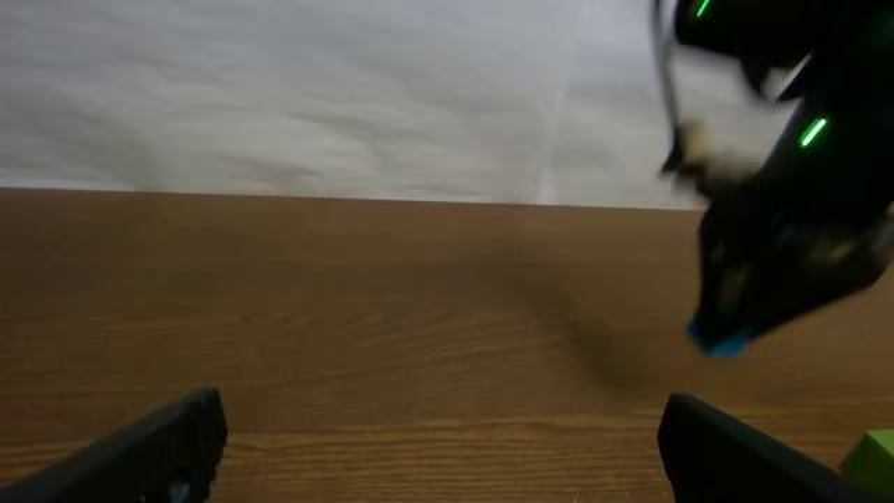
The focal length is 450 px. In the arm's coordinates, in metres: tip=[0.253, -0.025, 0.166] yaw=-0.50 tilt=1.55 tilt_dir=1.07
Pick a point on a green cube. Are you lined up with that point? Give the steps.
Green cube: pixel (872, 454)
Spot straight below the gripper: below the image
Gap right in the image: about 0.284 m
Gap up in the image: about 0.143 m
Image right, in the arm's axes = (cos(yaw), sin(yaw)) = (cos(-0.50), sin(-0.50)) = (0.878, -0.479)
Image up, in the arm's axes = (-sin(yaw), cos(yaw)) = (0.479, 0.878)
Move = gap right * image right + gap up * image up = 0.284 * (0.878, -0.479) + 0.143 * (0.479, 0.878) = (0.318, -0.010) m
Target = tip + move = (0.253, -0.025) + (0.318, -0.010) = (0.571, -0.035) m
Length of the move = sqrt(0.318^2 + (-0.010)^2) = 0.318 m
Lined up (within 0.02 m)? 0.318 >= 0.02, so no
